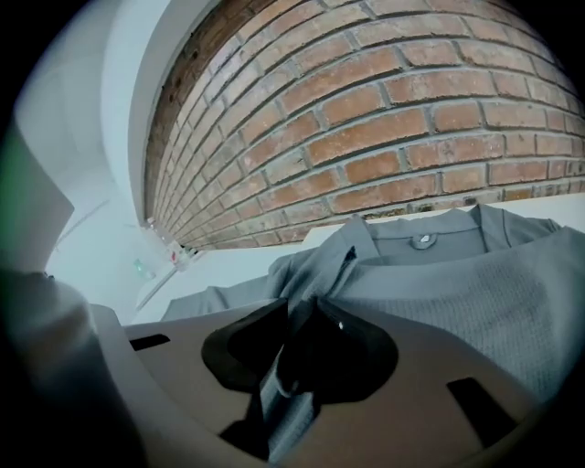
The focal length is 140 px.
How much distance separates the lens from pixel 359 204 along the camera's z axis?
0.283 metres

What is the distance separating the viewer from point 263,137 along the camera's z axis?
27.2 centimetres

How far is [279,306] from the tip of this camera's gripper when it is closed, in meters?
0.015

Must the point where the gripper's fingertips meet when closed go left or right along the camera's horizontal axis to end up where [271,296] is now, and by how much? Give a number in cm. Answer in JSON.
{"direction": "left", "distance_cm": 2.9}

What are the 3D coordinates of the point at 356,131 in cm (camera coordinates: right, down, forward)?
(10.1, -18.4, 20.4)

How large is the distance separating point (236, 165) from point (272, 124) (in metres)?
0.160

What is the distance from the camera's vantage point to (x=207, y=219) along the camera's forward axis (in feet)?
1.892

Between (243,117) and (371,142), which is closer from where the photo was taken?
(371,142)

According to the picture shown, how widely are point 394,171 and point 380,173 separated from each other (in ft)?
0.087

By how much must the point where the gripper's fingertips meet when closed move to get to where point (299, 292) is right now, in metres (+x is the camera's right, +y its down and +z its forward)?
(0.007, 0.018, 0.052)

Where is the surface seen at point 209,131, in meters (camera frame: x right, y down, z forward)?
(-0.261, -0.298, 0.303)

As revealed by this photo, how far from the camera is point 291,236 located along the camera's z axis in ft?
1.379

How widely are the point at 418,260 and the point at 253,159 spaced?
1.259 feet

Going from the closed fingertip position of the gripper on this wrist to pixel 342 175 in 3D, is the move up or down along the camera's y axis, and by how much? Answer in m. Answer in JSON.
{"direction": "up", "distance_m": 0.173}

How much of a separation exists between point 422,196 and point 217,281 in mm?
517

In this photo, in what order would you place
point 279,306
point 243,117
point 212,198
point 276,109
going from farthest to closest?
point 212,198
point 243,117
point 276,109
point 279,306

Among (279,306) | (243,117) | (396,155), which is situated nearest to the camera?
(279,306)

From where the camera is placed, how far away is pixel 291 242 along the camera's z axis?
1.432ft

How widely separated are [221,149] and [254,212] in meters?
0.214

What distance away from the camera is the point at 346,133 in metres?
0.213

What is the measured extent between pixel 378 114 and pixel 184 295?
659mm

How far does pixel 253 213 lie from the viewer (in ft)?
1.400

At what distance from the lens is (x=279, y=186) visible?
334mm

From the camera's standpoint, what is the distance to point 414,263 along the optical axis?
0.431ft

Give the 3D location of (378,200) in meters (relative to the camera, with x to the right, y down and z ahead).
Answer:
(0.165, -0.069, 0.261)

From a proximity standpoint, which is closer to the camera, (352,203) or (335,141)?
(335,141)
